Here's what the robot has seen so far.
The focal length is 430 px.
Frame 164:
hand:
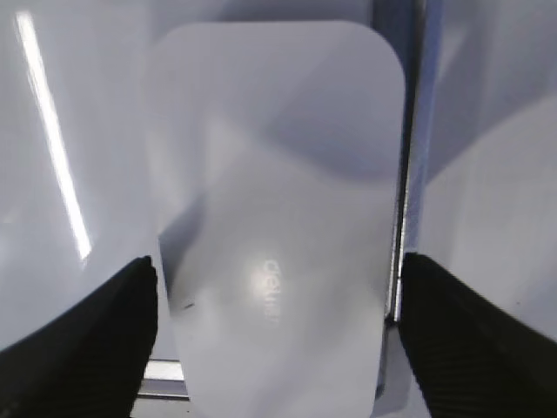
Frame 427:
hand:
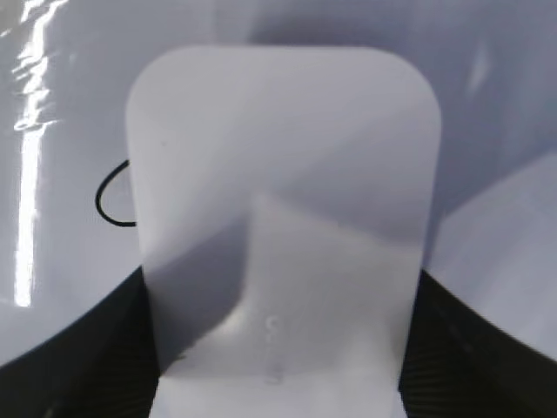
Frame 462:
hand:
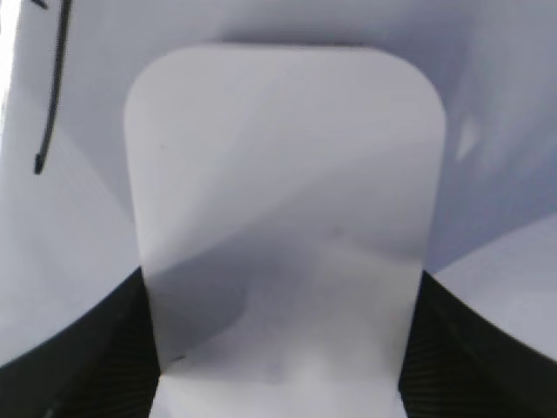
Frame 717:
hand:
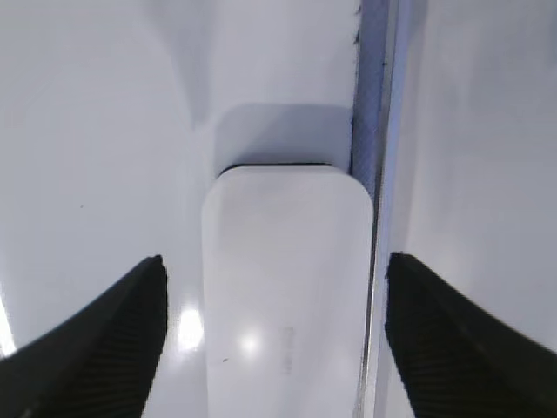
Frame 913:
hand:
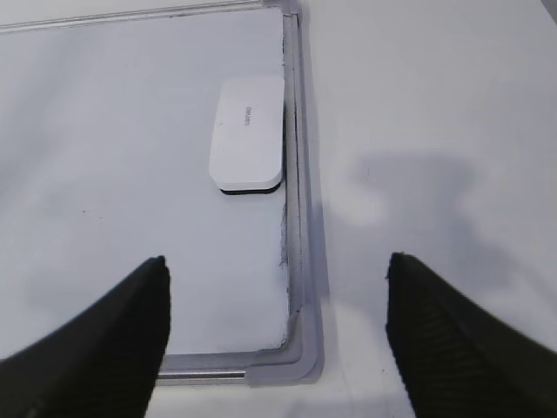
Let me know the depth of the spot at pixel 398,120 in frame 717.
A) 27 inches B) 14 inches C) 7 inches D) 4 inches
C
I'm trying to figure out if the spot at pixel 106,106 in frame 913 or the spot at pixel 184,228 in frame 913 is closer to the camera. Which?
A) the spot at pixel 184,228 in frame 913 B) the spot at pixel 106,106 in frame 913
A
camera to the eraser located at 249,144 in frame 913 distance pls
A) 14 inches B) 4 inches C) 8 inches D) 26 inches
A
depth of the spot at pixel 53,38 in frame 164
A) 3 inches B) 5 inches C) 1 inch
B
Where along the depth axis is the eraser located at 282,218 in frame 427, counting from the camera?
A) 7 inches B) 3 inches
B
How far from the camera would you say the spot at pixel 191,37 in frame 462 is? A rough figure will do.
4 inches.
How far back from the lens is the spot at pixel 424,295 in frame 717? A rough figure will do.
4 inches.
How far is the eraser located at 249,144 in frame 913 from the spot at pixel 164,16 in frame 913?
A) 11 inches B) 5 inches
A
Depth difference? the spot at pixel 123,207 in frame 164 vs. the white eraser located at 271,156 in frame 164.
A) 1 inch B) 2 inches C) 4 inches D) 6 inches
B
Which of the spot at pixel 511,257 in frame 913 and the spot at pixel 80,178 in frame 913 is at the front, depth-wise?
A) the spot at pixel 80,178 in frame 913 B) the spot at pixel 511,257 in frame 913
B
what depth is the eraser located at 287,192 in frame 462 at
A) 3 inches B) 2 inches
A
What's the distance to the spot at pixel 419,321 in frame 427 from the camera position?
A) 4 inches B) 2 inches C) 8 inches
A
